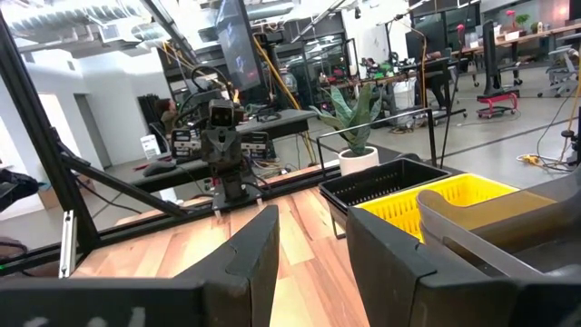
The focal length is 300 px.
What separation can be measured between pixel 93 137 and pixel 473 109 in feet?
19.024

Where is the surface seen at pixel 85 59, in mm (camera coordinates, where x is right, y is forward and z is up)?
(-3166, 4530, 1633)

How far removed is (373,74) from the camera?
418.9cm

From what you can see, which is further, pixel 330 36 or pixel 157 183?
pixel 330 36

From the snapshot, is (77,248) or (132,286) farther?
(77,248)

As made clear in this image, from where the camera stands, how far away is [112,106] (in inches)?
186.60

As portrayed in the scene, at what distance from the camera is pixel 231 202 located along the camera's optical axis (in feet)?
2.401

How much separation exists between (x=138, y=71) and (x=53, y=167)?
15.735ft

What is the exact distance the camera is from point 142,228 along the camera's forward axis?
715mm

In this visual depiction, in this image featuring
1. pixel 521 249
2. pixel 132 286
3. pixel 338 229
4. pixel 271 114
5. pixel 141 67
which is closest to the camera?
pixel 132 286

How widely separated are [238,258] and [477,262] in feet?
0.515

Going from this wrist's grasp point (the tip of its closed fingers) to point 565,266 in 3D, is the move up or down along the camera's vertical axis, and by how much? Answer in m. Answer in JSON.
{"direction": "down", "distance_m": 0.067}

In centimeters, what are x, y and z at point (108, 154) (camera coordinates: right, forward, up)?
(-302.8, 489.2, 16.0)

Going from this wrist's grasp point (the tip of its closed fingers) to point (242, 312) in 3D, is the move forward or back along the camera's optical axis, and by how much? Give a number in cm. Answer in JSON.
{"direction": "back", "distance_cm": 5.6}

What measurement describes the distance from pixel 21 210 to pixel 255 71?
13.923 feet

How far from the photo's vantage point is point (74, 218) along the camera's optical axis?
65.5 cm

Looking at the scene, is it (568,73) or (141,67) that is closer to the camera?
(568,73)

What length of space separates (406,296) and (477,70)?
552.1 centimetres

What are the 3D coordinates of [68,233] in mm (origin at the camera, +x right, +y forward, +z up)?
(-469, 619, -148)

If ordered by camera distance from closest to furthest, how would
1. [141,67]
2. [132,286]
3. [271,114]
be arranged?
[132,286] < [271,114] < [141,67]

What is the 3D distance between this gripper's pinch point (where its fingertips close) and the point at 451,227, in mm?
113

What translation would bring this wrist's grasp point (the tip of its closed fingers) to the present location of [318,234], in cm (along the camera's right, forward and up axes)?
(4.2, 41.9, -10.8)

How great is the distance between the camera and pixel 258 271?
2.57 inches

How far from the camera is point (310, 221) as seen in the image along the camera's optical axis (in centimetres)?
58.6

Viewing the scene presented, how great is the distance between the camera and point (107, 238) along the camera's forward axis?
70.2 cm

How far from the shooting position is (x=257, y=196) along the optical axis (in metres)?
0.736

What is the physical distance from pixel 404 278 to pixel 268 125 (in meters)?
1.048
